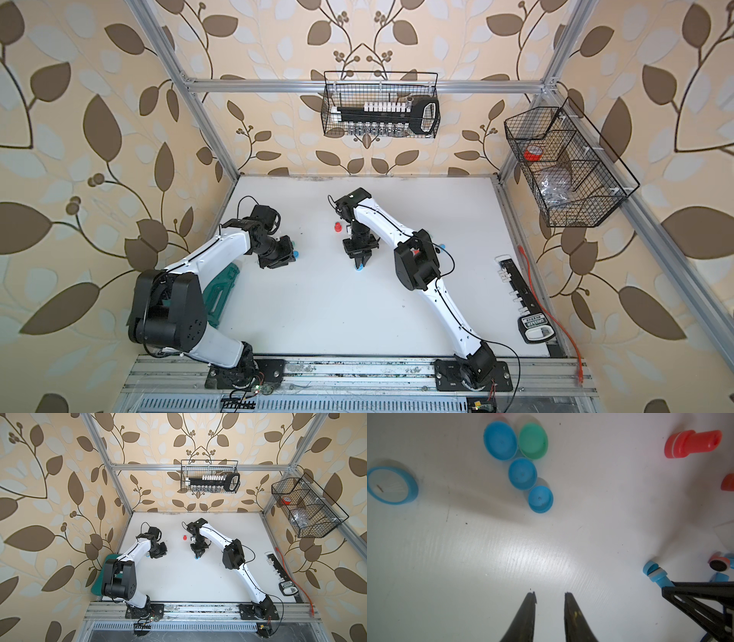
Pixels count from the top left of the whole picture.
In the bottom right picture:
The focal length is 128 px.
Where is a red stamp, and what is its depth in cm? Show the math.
Position in the image: (692, 442)
Endpoints: (690, 430), (695, 452)
Size in the image = √((695 − 690)² + (452 − 430)²) = 23 px
Physical size ≈ 2.5 cm
Depth = focal length × physical size / size in the image = 128 × 2.5 / 23 = 13.9 cm
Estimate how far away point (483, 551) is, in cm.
13.6
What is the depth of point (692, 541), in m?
0.24
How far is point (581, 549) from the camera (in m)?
0.17
